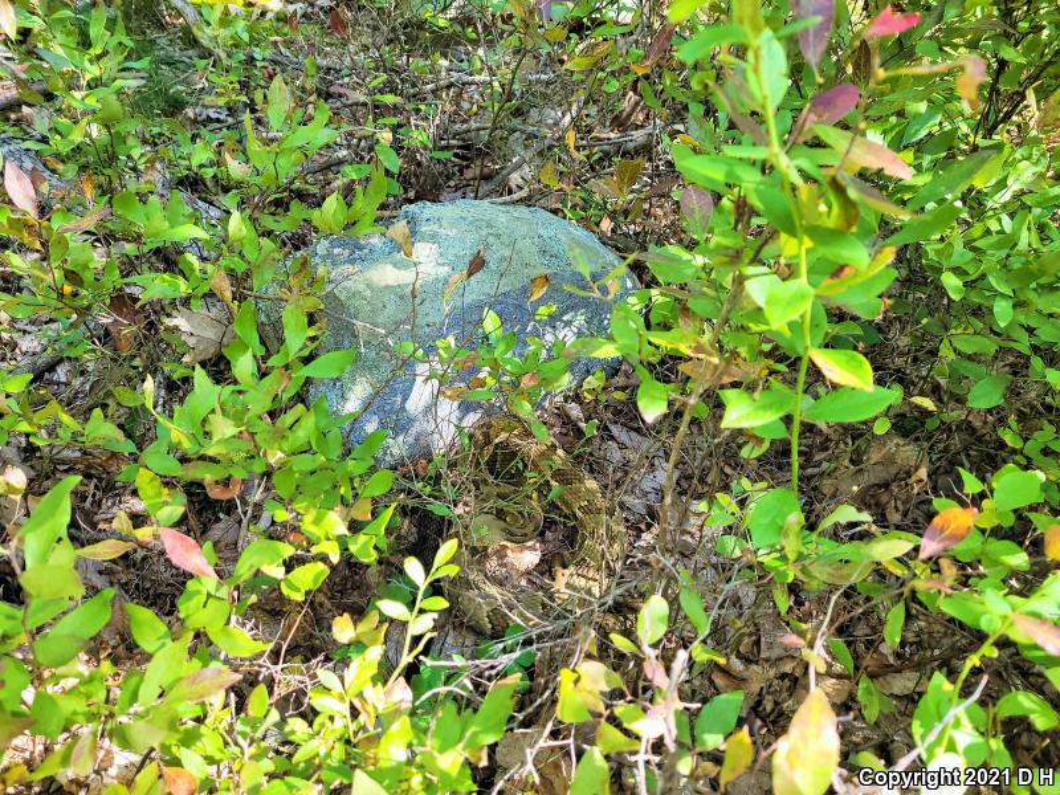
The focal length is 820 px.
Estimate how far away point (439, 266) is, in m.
1.048
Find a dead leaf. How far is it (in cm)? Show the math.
Location: (202, 330)
Edges: (164, 326), (231, 325)
Span in the image = √((231 - 164)² + (326 - 325)²) = 67 px
Physical span ≈ 7.5 cm
Distance = focal length · physical span / span in the image = 820 · 7.5 / 67 = 91.8 cm
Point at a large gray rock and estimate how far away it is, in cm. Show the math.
Location: (460, 317)
Edges: (309, 388), (590, 235)
Span in the image = √((590 - 309)² + (388 - 235)²) = 320 px
Physical span ≈ 40.8 cm
Distance = focal length · physical span / span in the image = 820 · 40.8 / 320 = 104.5 cm
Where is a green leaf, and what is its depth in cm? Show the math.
Location: (851, 404)
Edges: (803, 414), (900, 395)
Span in the image = √((900 - 803)² + (414 - 395)²) = 99 px
Physical span ≈ 6.1 cm
Distance = focal length · physical span / span in the image = 820 · 6.1 / 99 = 50.5 cm
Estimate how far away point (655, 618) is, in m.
0.529
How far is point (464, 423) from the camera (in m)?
0.997
